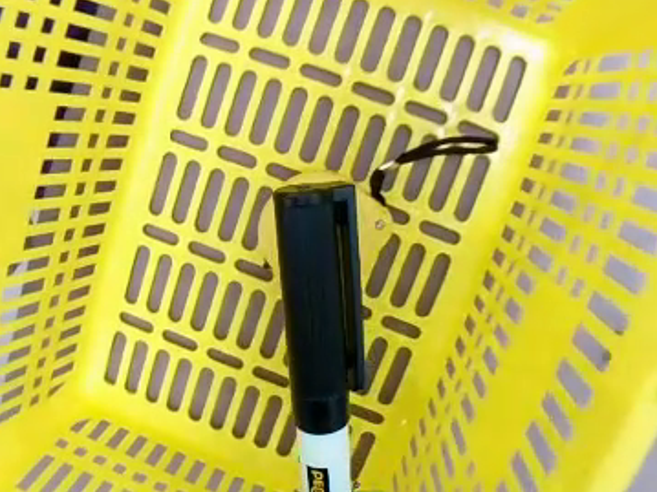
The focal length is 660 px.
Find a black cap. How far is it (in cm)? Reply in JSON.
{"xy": [313, 213], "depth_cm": 11.5}
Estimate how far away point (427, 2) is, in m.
0.290
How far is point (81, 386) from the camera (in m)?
0.381
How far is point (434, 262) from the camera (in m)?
0.330
